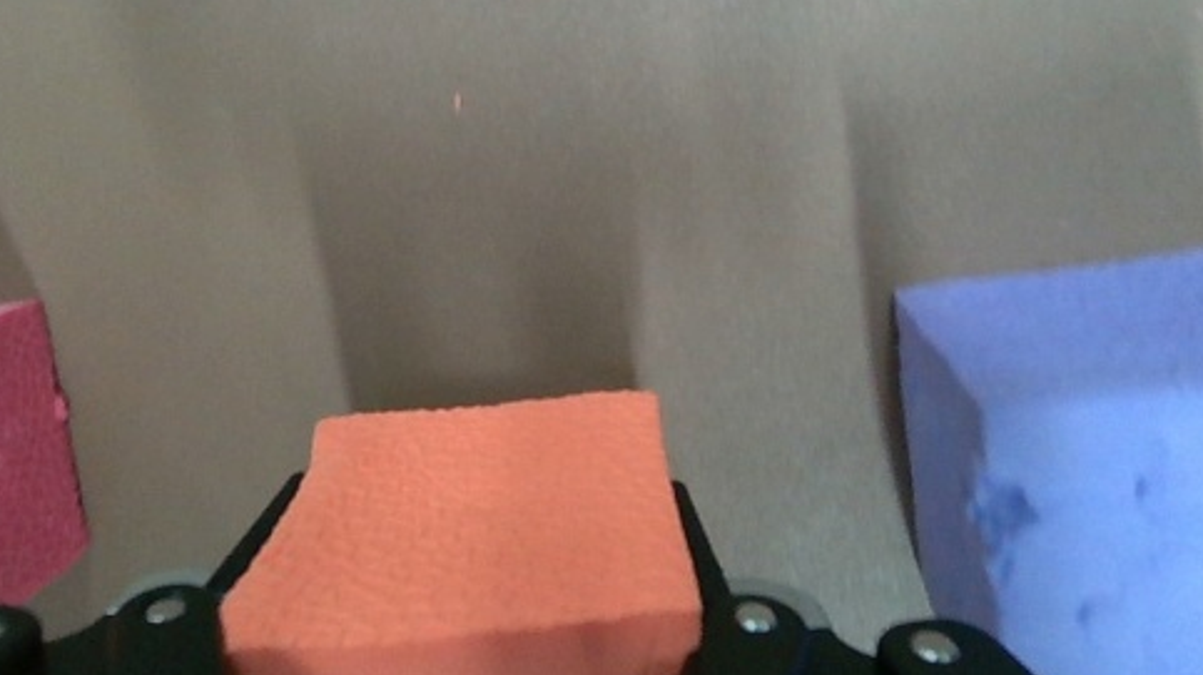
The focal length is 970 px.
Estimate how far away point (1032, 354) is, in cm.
14.6
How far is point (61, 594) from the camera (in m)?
0.227
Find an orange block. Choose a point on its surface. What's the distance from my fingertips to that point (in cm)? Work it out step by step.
Where the fingertips would meet: pixel (487, 562), depth ≈ 16.4 cm
Orange block: pixel (467, 608), depth ≈ 11.0 cm
Ahead = object depth - fingertip depth = 11.0 - 16.4 = -5.4 cm
Right of the fingertips ≈ 0.1 cm
Down from the fingertips ≈ -1.5 cm
Distance = √(ahead² + right² + down²) = √((-5.4)² + 0.1² + (-1.5)²) = 5.6 cm
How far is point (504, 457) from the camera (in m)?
0.146
